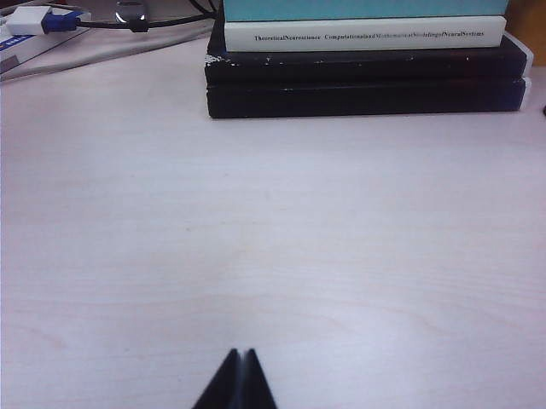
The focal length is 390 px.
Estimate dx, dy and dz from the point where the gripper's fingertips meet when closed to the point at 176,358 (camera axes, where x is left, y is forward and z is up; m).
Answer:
(0.043, 0.105, -0.043)

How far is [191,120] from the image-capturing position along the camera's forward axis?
369mm

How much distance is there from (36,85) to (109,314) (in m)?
0.33

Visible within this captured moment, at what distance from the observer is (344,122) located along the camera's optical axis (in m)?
0.36

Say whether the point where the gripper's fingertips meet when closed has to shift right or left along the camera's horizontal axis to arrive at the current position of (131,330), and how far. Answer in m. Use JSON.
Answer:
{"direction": "left", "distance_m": 0.071}

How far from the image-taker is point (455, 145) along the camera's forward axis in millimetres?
334

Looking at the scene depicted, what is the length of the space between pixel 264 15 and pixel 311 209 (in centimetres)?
19.0

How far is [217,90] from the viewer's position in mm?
353

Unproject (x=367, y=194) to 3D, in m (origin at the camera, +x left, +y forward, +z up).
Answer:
(-0.067, 0.290, 0.006)

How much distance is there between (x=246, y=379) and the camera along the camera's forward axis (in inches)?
3.29

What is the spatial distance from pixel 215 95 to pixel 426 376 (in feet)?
0.91

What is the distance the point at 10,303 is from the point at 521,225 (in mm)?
326

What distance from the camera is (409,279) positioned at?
0.23 m

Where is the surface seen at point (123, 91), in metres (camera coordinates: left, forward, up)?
(0.163, 0.412, 0.118)

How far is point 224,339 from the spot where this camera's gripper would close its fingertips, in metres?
0.12

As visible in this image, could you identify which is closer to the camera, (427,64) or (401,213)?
(401,213)

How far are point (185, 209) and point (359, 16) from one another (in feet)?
0.77

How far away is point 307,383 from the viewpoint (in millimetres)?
190

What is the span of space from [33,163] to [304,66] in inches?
9.64

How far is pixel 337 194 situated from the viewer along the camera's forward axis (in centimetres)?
29.0

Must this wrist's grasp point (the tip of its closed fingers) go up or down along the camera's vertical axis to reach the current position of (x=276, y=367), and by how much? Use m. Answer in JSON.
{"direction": "down", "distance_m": 0.046}

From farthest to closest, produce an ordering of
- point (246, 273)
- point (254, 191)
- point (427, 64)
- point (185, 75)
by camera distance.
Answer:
point (185, 75), point (427, 64), point (254, 191), point (246, 273)

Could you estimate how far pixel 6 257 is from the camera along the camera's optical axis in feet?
0.82

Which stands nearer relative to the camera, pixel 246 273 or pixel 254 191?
pixel 246 273

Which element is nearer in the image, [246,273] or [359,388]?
[359,388]

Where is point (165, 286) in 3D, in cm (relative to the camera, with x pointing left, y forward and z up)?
(6.7, 23.2, -5.0)

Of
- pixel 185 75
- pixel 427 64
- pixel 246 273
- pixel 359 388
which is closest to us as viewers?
pixel 359 388
